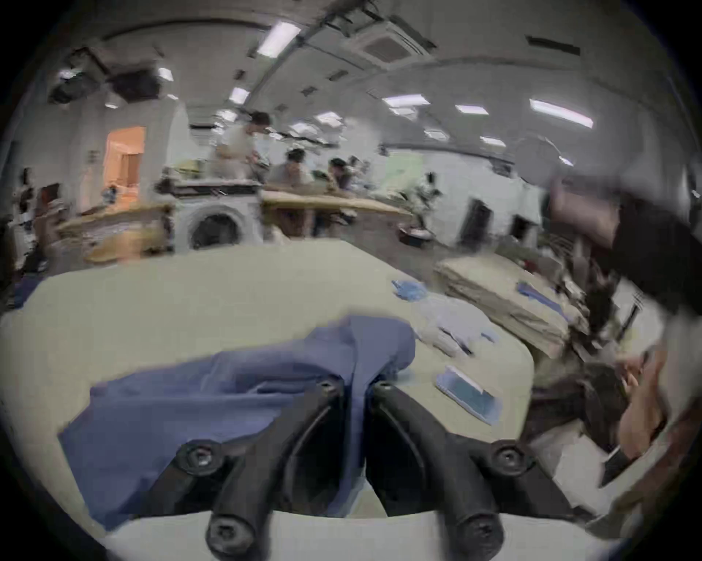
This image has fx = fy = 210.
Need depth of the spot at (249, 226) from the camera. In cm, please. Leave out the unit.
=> 130.4
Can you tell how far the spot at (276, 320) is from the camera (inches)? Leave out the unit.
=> 18.6
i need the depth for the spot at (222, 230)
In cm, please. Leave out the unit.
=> 120.8
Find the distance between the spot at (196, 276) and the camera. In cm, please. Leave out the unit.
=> 56.6
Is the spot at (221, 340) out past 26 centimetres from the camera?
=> Yes.
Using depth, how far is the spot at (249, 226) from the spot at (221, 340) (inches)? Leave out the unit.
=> 45.2
